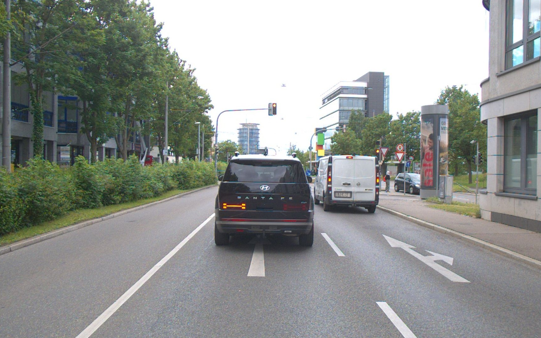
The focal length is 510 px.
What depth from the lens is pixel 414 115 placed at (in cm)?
7280

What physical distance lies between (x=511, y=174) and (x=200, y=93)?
197 feet

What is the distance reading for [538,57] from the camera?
11774mm

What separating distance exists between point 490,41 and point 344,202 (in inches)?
258

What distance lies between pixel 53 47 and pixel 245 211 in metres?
20.2

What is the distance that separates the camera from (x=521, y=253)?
887cm

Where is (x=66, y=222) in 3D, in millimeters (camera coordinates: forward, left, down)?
(13117, 5163, 1294)

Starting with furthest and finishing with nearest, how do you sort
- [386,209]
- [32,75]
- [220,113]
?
[220,113] → [32,75] → [386,209]

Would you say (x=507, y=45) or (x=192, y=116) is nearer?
(x=507, y=45)

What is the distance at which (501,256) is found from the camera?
8.96m

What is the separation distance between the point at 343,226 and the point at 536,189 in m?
4.75

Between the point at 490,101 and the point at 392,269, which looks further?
the point at 490,101

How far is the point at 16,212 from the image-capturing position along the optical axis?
10976 millimetres

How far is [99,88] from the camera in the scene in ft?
99.8

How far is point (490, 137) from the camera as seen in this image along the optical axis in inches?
563

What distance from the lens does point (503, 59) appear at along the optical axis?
45.5ft

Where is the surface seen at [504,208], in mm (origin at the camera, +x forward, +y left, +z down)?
(13446, -6246, 1001)

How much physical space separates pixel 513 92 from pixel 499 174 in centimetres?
222

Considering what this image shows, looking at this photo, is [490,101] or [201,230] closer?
[201,230]

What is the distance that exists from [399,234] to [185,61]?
5504 cm

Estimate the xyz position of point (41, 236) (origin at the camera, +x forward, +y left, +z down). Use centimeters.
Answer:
(1105, 487, 137)

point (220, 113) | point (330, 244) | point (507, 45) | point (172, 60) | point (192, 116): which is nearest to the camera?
point (330, 244)

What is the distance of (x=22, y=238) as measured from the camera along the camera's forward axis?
10.5 metres
